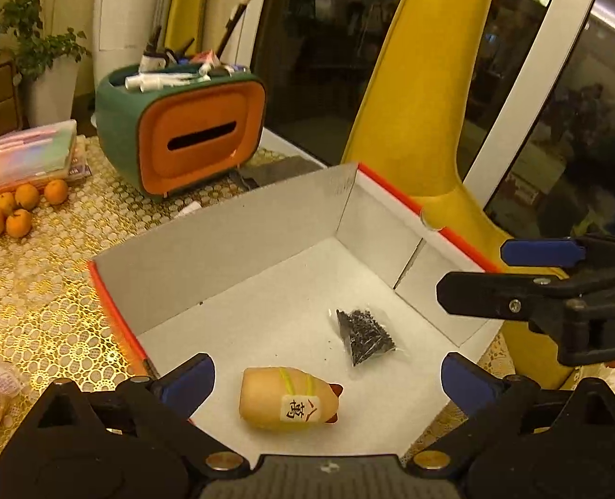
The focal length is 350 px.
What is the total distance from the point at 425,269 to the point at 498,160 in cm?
72.1

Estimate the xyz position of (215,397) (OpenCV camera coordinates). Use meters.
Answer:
(-0.076, 0.119, 0.263)

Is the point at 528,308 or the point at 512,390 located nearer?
the point at 512,390

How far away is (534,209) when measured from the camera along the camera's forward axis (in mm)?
1095

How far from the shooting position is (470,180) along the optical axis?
0.96m

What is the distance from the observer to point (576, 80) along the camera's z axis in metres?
0.71

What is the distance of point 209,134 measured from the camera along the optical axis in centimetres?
40.8

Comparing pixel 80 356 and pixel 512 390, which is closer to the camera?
pixel 512 390

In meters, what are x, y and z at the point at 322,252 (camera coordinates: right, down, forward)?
(0.018, 0.003, 0.413)

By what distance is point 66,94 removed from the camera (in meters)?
1.20

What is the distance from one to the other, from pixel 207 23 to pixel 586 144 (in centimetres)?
151.6

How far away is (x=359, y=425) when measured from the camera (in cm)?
27.0

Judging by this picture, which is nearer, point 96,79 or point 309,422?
point 309,422

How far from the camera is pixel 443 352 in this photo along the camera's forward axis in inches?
13.51

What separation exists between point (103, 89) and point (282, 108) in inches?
54.67

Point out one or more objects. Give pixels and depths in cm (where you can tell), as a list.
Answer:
- white cardboard box (238,236): 30.7 cm
- plastic case (25,156)
- tan figurine (285,399): 22.7 cm

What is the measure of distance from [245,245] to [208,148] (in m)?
0.17

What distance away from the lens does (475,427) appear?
6.5cm
